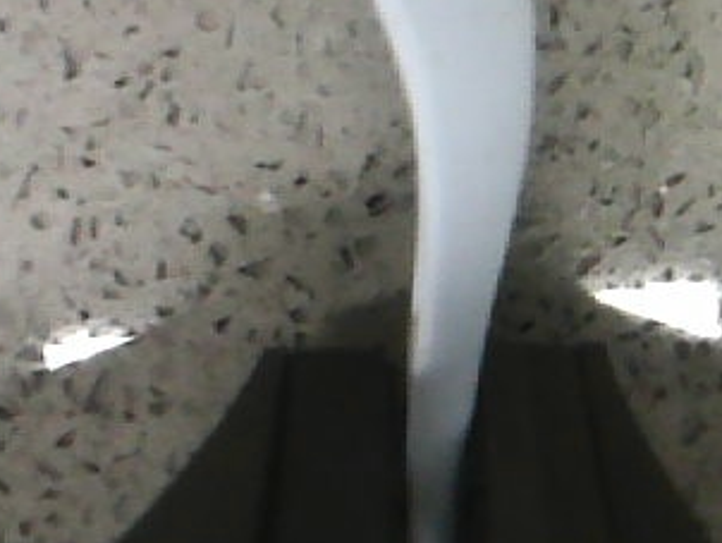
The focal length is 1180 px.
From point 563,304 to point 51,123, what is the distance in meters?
0.057

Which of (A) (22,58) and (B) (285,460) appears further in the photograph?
(A) (22,58)

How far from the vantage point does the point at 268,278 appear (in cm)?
12.7

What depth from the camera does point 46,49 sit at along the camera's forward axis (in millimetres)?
125

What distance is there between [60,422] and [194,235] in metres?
0.024

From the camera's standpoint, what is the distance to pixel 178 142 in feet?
0.411

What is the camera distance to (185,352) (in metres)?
0.128

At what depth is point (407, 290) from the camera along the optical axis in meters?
0.126

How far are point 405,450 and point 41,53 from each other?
0.059m

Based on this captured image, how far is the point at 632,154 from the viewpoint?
124 mm

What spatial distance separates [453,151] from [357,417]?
1.01 inches

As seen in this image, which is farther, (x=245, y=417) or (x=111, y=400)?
(x=111, y=400)

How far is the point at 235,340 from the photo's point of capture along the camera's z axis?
12.8cm

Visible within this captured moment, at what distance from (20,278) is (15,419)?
15 mm

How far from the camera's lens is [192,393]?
0.422 feet

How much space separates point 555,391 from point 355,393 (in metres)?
0.017

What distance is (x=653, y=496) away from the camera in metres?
0.089

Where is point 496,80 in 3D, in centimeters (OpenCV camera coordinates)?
(1.2, -1.8, 10.8)

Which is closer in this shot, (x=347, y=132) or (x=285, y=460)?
(x=285, y=460)

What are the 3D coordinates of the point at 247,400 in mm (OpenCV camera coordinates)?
(-9, 11, 102)

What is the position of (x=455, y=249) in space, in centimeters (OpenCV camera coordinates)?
(0.9, -0.2, 10.9)
